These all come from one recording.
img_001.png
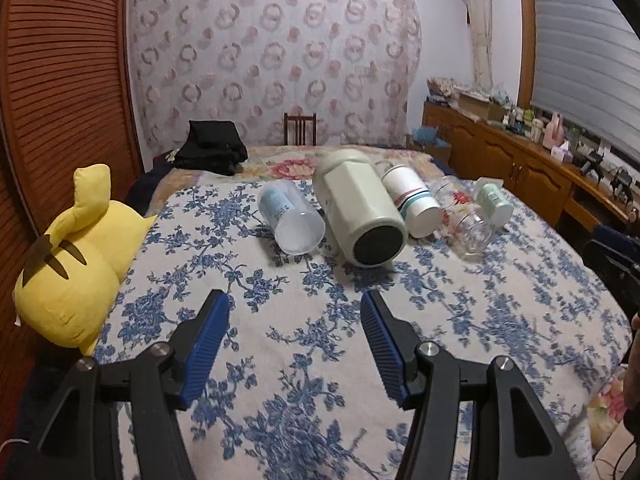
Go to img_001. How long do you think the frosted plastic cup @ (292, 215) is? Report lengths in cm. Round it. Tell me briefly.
Roughly 10 cm.

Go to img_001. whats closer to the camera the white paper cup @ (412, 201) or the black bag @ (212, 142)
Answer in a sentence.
That would be the white paper cup.

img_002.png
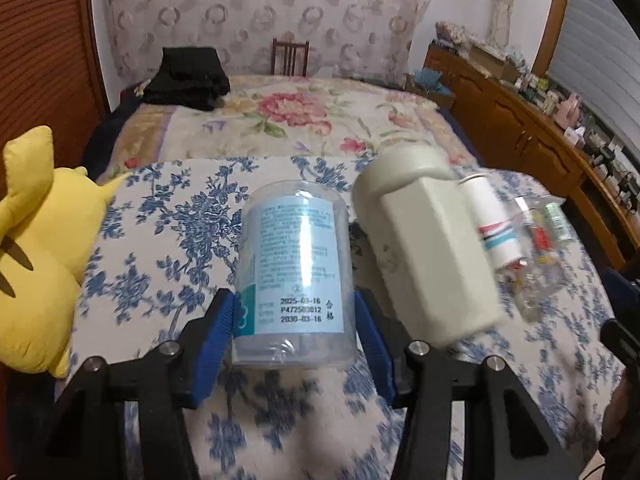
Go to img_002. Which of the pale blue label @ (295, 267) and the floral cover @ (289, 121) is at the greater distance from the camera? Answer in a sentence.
The floral cover is more distant.

